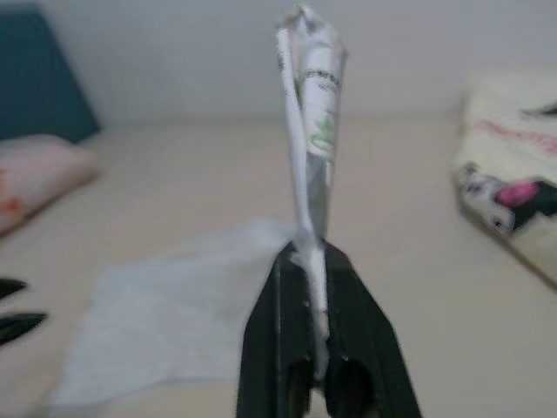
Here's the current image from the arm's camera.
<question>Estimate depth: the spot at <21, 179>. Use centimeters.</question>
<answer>81.6 cm</answer>
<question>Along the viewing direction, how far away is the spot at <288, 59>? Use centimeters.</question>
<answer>13.5 cm</answer>
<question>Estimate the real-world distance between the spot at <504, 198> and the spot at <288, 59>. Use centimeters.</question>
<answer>37.3 cm</answer>
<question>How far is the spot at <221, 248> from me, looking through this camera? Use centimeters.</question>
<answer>50.4 cm</answer>
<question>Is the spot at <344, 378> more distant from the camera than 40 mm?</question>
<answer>yes</answer>
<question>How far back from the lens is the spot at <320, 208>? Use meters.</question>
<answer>0.099 m</answer>
